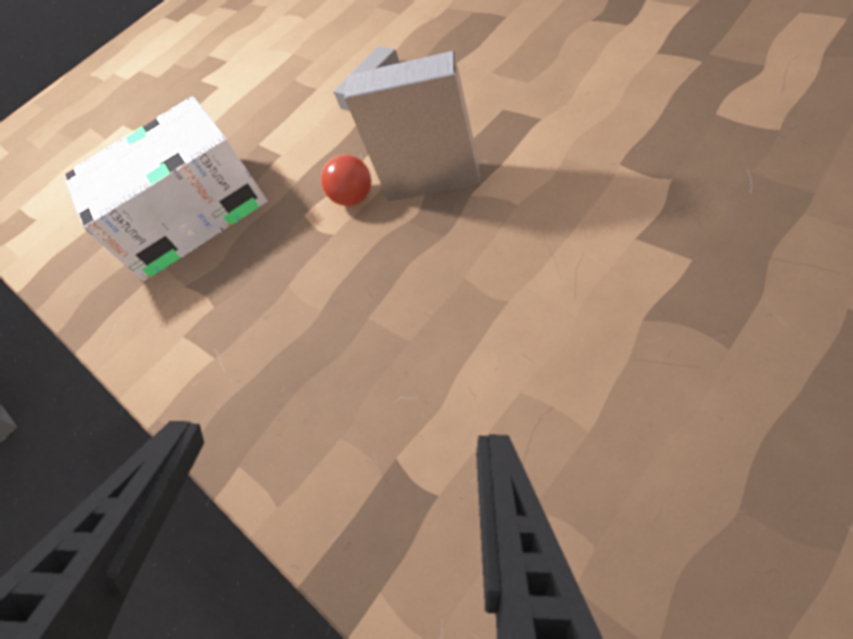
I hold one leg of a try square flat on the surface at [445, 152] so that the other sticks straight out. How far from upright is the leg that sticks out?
90°
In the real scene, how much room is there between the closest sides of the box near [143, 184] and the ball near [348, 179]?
63mm
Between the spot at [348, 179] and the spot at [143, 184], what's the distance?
155mm
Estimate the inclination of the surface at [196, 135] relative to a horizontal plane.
0°
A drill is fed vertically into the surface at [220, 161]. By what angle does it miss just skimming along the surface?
0°
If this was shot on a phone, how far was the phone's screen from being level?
36°
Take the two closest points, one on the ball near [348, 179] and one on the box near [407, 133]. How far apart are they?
9mm
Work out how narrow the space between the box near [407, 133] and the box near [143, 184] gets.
110mm
